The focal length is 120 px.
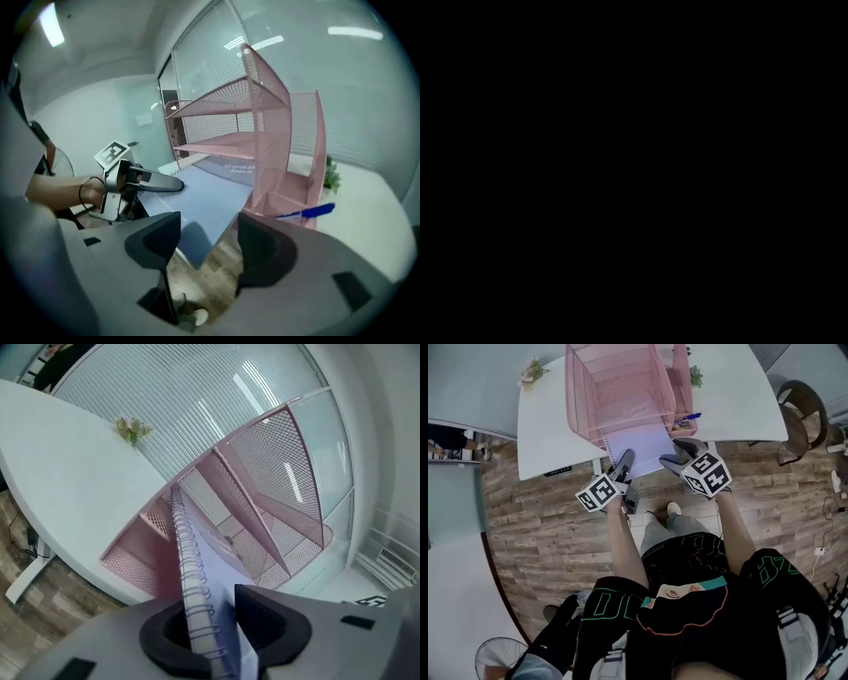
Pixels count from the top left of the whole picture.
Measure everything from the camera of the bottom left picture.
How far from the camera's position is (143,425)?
18.14 inches

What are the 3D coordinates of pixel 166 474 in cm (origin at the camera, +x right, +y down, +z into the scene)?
(-23.0, -19.9, 64.2)

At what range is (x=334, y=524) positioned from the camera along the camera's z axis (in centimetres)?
103.5

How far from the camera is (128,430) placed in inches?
17.19

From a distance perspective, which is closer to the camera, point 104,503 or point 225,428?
point 104,503

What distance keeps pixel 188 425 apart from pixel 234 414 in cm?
26.1

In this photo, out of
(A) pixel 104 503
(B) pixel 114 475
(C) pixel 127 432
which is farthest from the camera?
(C) pixel 127 432

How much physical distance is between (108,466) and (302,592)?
8.095ft

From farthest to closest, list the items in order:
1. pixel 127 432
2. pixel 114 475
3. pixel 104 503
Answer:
1. pixel 127 432
2. pixel 114 475
3. pixel 104 503

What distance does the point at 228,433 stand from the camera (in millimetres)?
627

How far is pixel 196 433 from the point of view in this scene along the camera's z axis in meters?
0.604

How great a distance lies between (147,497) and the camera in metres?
0.349

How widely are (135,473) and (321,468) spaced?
4.193ft

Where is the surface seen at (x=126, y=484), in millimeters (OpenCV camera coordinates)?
(-209, -70, 282)

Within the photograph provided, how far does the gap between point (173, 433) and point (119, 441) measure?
27.3cm

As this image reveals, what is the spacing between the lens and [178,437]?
0.594 meters

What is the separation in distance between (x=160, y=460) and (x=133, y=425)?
0.705 ft

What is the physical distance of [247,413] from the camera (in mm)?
602

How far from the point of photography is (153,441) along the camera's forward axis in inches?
22.73

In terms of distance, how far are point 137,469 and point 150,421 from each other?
351 millimetres

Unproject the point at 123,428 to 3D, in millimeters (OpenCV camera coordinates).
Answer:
(-369, -356, 425)

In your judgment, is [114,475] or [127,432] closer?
[114,475]

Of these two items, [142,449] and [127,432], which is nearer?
[127,432]
